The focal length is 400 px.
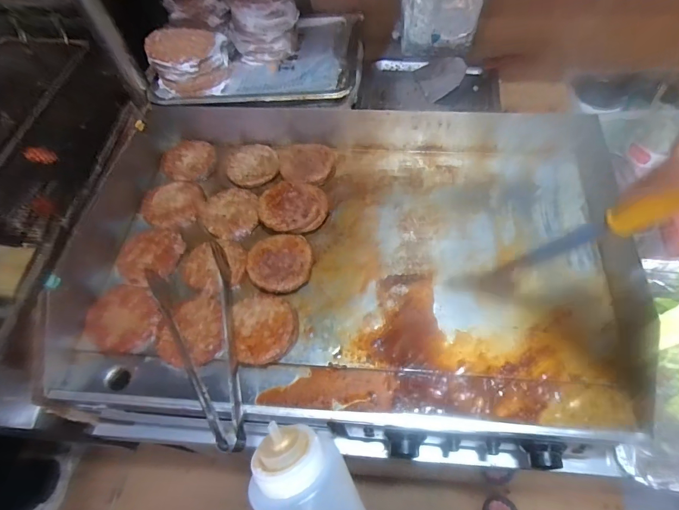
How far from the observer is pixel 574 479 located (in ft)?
3.588

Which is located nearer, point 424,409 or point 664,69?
point 424,409

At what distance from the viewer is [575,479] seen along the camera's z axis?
1107mm

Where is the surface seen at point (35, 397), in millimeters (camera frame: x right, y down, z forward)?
(-393, 187, 537)

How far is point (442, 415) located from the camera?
0.473 meters

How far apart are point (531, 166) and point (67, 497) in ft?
4.898

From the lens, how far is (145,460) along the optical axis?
1.232m

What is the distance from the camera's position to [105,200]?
2.018 feet

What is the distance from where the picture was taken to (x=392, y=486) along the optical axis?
114.8cm

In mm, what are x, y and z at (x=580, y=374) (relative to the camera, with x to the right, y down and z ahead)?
(305, 150, 470)

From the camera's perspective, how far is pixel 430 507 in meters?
1.114

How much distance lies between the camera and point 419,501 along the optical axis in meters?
1.123

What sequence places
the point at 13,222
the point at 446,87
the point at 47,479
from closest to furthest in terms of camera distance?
the point at 13,222 → the point at 446,87 → the point at 47,479

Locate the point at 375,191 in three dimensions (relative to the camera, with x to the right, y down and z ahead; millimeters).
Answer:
(63, -103, 670)

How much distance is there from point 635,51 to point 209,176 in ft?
2.789

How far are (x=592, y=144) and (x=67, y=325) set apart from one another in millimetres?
834

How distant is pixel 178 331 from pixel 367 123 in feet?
1.459

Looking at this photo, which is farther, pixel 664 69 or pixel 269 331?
pixel 664 69

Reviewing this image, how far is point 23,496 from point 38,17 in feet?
3.890

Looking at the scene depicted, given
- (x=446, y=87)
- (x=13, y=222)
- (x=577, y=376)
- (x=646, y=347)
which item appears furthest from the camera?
(x=446, y=87)

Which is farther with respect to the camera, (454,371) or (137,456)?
(137,456)

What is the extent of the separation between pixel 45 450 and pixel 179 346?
3.260ft

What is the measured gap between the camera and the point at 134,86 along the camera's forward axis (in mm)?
678
